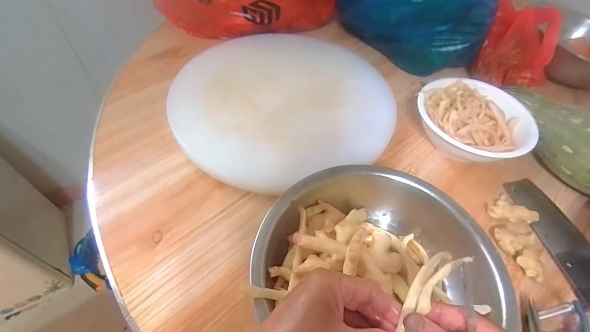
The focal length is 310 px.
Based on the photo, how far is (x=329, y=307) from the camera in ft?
0.799

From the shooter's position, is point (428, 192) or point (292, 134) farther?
point (292, 134)

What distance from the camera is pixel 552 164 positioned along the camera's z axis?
503 mm

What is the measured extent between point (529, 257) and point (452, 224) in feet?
0.452

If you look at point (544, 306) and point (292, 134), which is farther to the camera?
point (292, 134)

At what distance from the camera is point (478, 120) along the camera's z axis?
51.9 cm

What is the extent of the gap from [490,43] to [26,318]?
1590mm

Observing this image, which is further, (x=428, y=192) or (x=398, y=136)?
(x=398, y=136)

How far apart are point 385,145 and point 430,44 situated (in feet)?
0.819

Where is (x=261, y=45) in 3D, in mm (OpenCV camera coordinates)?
(-74, -267, 678)

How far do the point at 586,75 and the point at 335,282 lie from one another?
0.685 m

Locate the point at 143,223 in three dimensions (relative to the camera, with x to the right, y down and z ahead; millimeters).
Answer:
(-219, 83, 444)

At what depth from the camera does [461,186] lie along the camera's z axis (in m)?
0.510

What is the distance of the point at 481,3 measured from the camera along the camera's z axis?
54.2 centimetres

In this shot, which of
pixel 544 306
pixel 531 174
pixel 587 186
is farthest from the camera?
pixel 531 174

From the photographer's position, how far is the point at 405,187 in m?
0.417

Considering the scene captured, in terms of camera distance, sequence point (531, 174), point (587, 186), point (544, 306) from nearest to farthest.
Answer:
point (544, 306) < point (587, 186) < point (531, 174)

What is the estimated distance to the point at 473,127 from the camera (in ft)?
1.673

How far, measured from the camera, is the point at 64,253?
114.5 cm

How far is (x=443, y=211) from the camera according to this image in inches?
15.57

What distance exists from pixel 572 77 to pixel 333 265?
25.16 inches

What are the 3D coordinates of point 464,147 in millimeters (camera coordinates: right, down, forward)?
(277, -30, 504)

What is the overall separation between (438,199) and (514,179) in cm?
22.5
